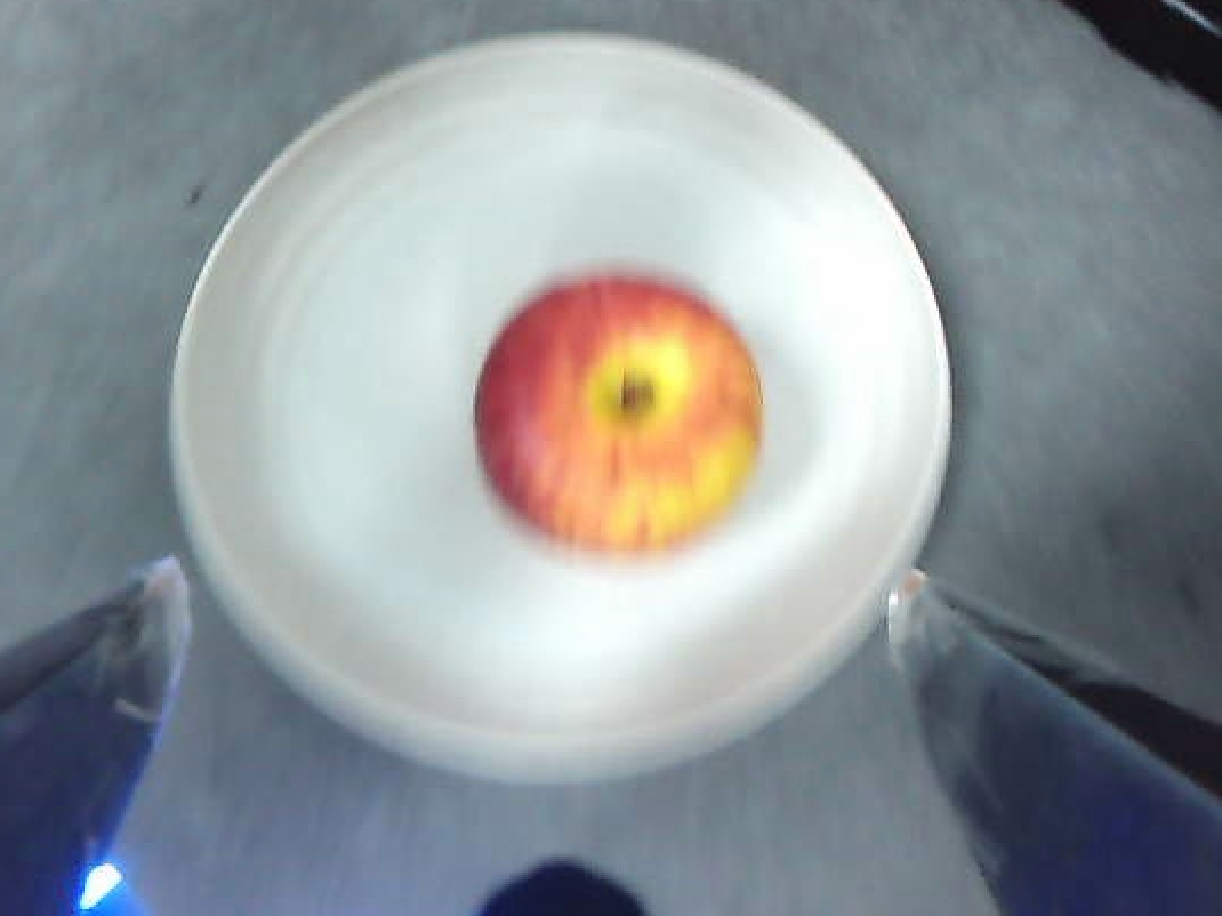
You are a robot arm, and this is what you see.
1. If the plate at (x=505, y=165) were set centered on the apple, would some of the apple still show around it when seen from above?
no
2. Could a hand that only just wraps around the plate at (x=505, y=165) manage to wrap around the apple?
yes
